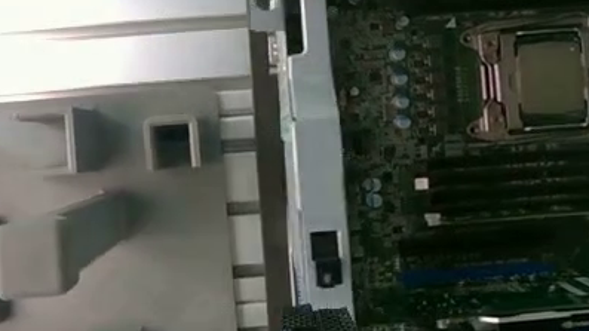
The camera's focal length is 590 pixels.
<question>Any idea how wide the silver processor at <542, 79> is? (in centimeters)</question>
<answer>4.1 centimeters or so.</answer>
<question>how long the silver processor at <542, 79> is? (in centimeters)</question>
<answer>Around 5.8 centimeters long.</answer>
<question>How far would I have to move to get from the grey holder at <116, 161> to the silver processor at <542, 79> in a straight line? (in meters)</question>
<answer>Approximately 0.266 meters.</answer>
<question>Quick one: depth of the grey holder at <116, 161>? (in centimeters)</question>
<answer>Looks like 36.6 centimeters.</answer>
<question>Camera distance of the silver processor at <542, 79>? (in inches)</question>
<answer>It's roughly 14.0 inches from the lens.</answer>
